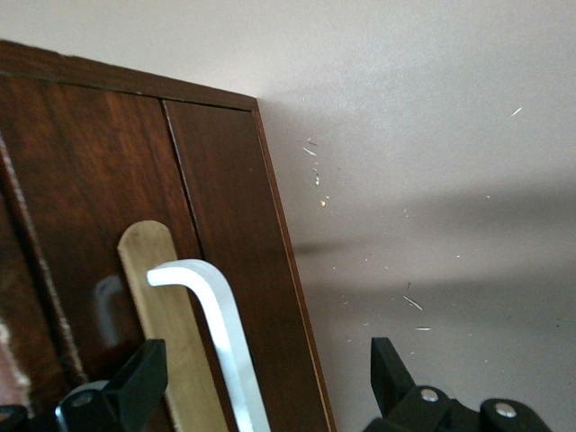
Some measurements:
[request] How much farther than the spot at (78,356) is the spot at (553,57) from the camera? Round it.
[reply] approx. 9 centimetres
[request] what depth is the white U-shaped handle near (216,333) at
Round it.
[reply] approx. 14 centimetres
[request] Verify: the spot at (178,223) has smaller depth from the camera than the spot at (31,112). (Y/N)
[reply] N
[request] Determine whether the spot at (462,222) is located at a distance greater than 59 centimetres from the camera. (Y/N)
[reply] N
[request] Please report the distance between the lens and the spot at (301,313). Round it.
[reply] approx. 29 centimetres
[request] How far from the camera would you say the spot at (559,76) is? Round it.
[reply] approx. 21 centimetres
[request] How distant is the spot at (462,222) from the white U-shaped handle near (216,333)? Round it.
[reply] approx. 19 centimetres
